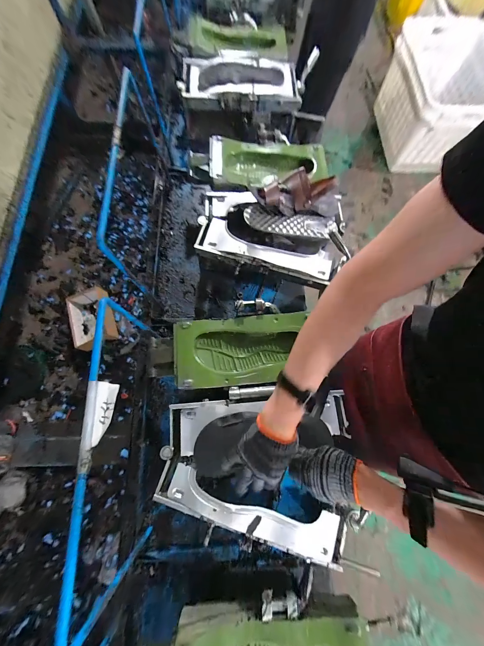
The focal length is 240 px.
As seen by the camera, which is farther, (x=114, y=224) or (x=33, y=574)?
(x=114, y=224)

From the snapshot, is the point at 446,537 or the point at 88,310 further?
the point at 88,310

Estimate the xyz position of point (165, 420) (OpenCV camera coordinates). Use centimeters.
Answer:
(-22.4, 28.8, 71.5)

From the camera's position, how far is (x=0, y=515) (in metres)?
1.271

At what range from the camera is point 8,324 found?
148.7cm

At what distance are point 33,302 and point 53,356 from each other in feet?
1.440

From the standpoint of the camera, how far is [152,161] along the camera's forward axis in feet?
6.349

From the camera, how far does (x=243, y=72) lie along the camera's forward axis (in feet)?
2.987

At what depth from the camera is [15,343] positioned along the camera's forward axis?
146.7 centimetres

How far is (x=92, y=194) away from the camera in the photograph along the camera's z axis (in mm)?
2024

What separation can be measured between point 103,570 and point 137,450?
100.7 centimetres

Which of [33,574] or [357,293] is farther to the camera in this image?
[33,574]

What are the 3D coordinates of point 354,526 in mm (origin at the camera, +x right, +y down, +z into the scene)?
(250, 451, 538)

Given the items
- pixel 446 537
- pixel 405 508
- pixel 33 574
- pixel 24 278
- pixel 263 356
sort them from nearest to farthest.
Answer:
pixel 446 537 → pixel 405 508 → pixel 263 356 → pixel 33 574 → pixel 24 278

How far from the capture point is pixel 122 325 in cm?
152.6

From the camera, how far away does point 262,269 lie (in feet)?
2.204

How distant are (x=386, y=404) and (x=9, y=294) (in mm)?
2109

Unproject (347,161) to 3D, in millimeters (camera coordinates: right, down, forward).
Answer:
(926, -1418, 2142)

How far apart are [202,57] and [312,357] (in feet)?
4.275

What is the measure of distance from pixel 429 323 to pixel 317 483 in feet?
1.179

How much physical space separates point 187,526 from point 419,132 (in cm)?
247.4

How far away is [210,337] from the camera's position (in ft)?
2.077

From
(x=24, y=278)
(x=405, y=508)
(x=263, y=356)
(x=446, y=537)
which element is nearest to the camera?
(x=446, y=537)
